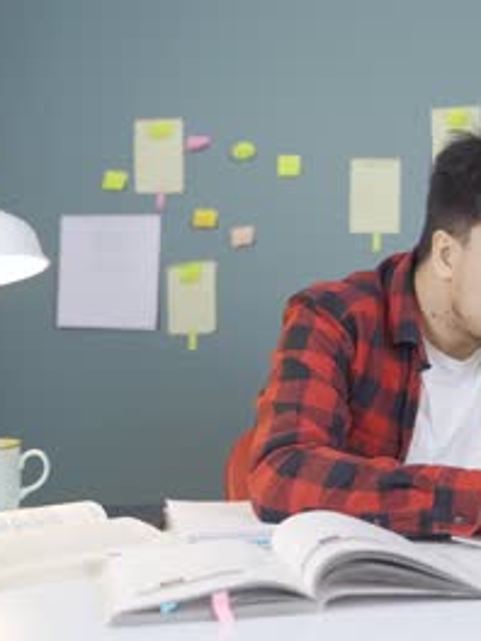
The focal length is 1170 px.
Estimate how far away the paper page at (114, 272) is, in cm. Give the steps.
Endpoints: (108, 214), (108, 329)
Real size ≈ 25.4 cm
Size in the image = 329 - 214 = 115 px
Distance from the camera = focal length * real size / size in the image = 1170 * 25.4 / 115 = 258.4 cm
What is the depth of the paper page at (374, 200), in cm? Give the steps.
Endpoints: (374, 157), (374, 233)
Real size ≈ 16.3 cm
Size in the image = 233 - 157 = 76 px
Distance from the camera = focal length * real size / size in the image = 1170 * 16.3 / 76 = 250.9 cm
